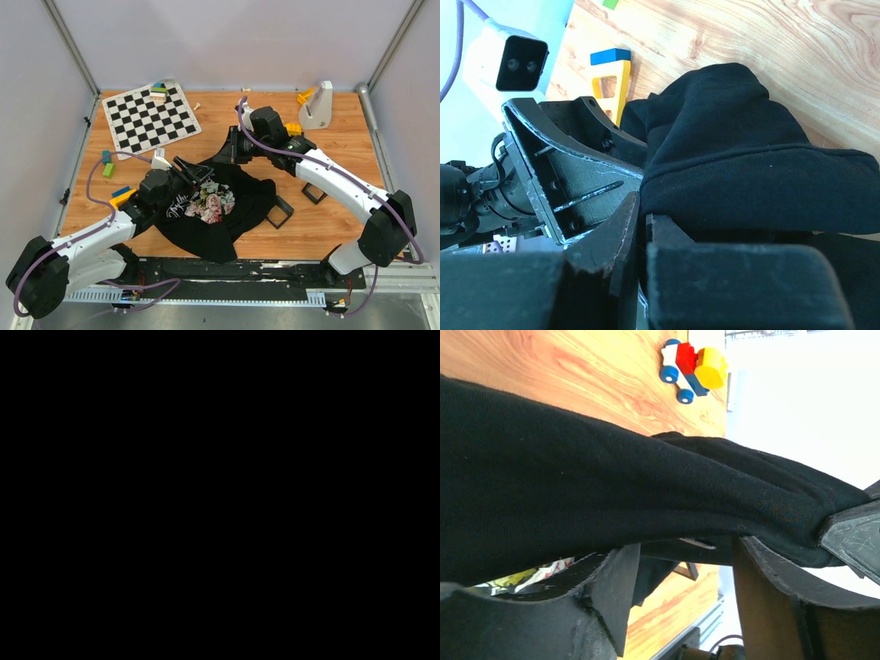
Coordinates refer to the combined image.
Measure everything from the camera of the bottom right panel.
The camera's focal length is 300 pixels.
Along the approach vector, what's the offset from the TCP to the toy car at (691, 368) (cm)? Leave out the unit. 35.0
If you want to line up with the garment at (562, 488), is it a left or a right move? left
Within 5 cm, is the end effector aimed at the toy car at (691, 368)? No
